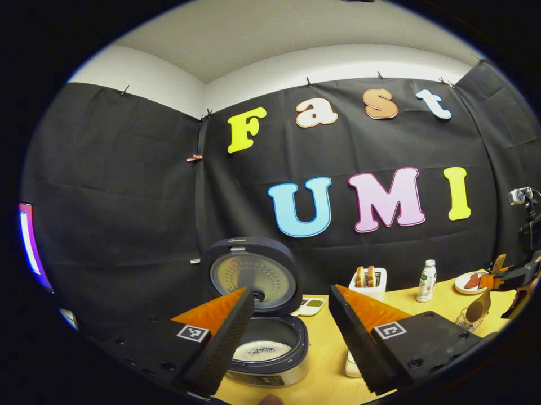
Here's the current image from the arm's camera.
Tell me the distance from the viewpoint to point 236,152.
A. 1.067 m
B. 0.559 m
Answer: A. 1.067 m
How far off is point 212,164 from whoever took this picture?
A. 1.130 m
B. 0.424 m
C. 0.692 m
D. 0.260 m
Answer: A. 1.130 m
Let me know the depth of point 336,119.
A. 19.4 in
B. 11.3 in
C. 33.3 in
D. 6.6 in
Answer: C. 33.3 in
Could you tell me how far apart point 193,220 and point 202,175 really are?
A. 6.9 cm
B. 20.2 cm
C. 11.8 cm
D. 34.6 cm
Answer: D. 34.6 cm
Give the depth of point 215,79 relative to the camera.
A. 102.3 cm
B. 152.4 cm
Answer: B. 152.4 cm
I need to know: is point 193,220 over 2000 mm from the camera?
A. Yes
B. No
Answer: B. No
